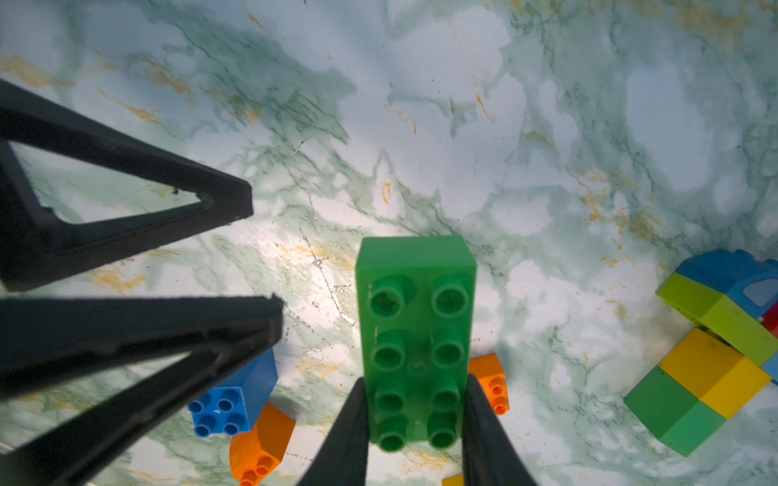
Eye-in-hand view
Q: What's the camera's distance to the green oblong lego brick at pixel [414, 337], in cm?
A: 7.6
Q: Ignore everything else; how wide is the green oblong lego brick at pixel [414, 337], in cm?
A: 3.0
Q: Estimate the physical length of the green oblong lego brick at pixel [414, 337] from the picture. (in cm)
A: 6.3
